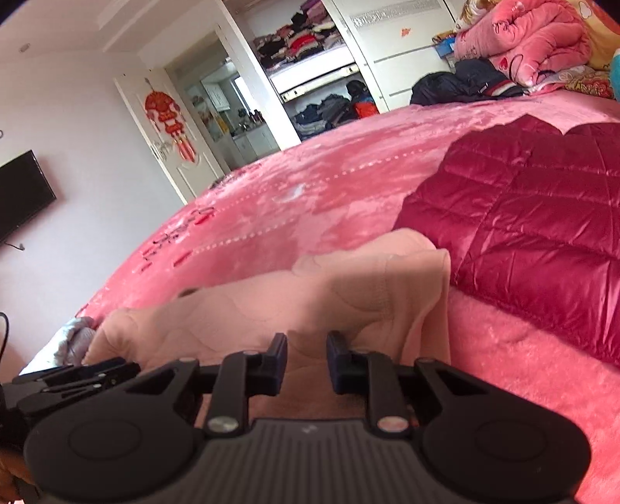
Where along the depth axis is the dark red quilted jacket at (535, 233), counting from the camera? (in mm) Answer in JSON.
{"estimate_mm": 145}
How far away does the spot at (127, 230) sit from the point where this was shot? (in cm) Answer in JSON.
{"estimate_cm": 181}
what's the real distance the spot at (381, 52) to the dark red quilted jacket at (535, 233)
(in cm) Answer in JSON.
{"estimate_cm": 226}
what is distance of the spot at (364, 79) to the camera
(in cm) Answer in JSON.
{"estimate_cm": 182}
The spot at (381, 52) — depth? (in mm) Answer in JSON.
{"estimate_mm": 1662}
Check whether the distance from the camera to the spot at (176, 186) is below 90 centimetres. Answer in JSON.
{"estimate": false}
